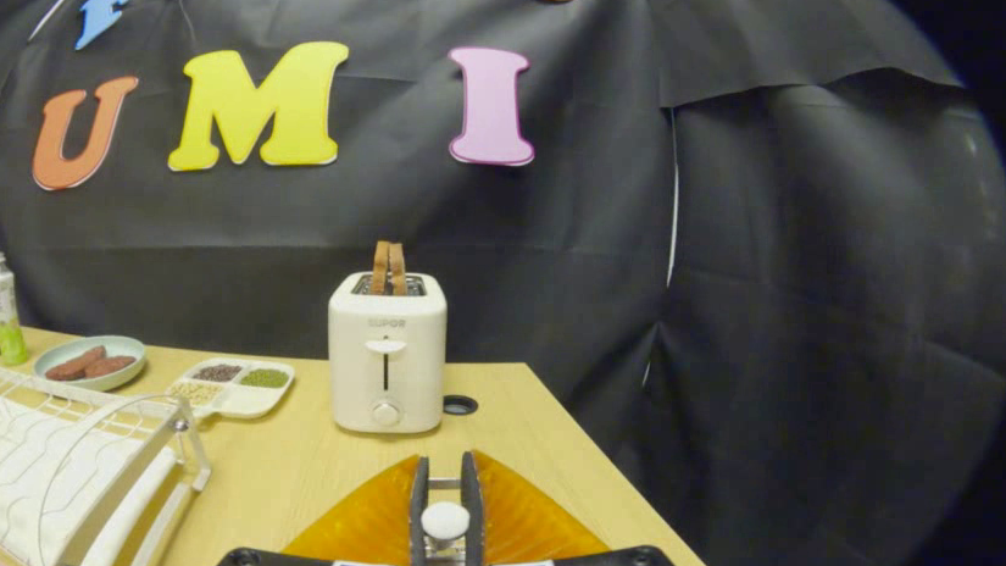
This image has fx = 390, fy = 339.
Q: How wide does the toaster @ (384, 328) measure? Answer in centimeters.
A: 11.2 centimeters.
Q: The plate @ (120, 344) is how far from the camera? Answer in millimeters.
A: 511 millimeters.
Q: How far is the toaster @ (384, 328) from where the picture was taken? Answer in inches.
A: 14.2 inches.
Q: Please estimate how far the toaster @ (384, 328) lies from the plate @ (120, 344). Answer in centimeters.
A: 54.9 centimeters.
